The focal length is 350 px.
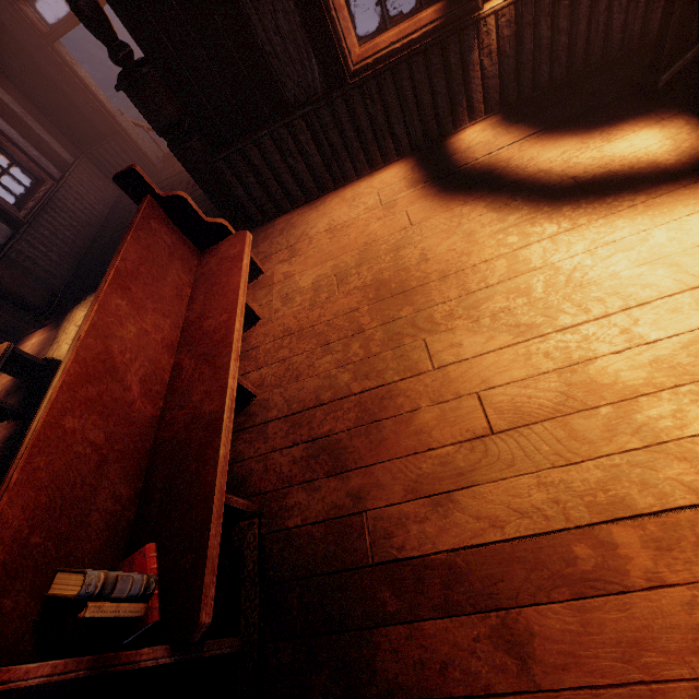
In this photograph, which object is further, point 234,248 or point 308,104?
point 308,104

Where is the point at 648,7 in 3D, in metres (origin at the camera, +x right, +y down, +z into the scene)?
(2.56, -2.94, 3.00)

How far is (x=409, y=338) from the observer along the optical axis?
2424 millimetres

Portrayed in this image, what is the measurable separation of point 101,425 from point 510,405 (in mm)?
2179

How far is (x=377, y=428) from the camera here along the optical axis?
2.14m

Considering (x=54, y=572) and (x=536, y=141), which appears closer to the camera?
(x=54, y=572)

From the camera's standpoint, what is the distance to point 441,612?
154 cm

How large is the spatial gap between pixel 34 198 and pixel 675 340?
812 centimetres

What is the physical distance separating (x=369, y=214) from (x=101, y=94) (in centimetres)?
642

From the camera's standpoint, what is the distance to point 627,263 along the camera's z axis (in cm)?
210

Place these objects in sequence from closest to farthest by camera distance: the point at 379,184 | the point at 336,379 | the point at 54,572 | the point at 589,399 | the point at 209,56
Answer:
the point at 54,572 → the point at 589,399 → the point at 336,379 → the point at 209,56 → the point at 379,184

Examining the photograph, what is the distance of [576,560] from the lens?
1461 millimetres

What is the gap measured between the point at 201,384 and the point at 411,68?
3.27 meters

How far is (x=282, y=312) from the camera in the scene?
312 centimetres

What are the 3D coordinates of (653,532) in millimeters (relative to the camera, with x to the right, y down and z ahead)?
(1233, 742, 1417)

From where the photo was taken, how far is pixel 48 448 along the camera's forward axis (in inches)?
61.6

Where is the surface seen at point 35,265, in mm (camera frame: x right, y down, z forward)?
(-4794, -1276, 5336)

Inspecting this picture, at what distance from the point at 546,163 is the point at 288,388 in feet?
9.01

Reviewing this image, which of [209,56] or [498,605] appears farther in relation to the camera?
[209,56]

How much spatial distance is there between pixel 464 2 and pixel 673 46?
5.73 feet

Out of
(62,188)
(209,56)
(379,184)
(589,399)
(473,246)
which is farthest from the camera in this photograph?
(62,188)

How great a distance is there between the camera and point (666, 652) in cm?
124

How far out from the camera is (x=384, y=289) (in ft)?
9.09
